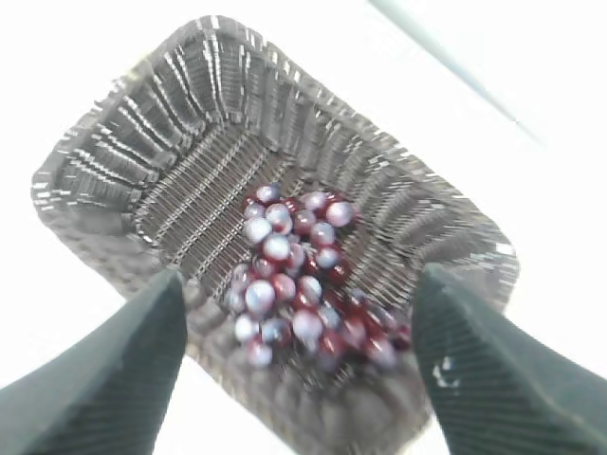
[request] Locate a grape and estimate the distance from the camera (cm). (Use "missing" if it's out of view.)
[reply] column 300, row 274, 36.3 centimeters
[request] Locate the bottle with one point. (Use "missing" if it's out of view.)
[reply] missing
[request] Any basket in view?
[reply] Yep
